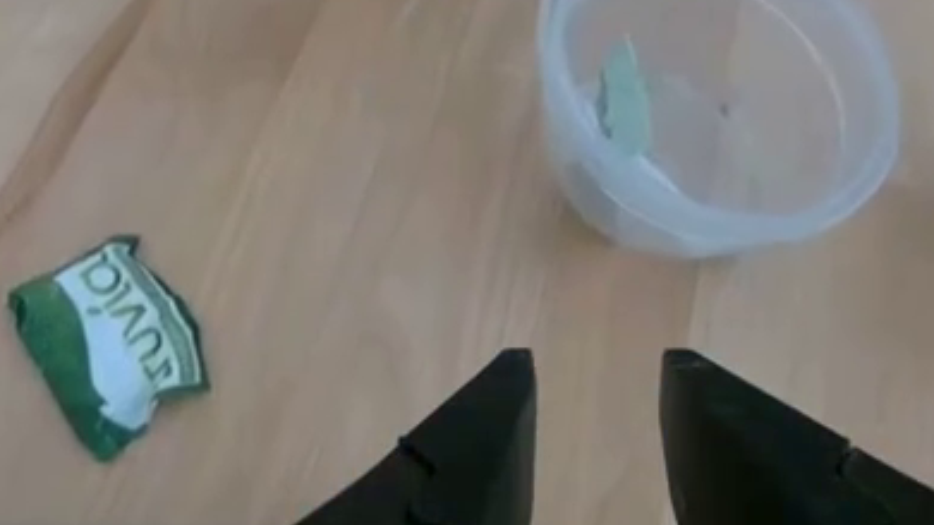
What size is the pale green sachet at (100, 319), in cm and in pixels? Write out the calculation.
Physical size ≈ 4.3 cm
Edges: (69, 265), (154, 410)
Apparent size = √((154 - 69)² + (410 - 265)²) = 168 px
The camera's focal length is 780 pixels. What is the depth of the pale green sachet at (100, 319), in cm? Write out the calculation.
Depth = focal length · physical size / apparent size = 780 · 4.3 / 168 = 20.0 cm
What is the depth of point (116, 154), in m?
0.216
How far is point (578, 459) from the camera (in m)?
0.214
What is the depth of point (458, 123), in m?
0.246
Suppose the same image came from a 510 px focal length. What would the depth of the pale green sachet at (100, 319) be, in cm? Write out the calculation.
Depth = focal length · physical size / apparent size = 510 · 4.3 / 168 = 13.1 cm
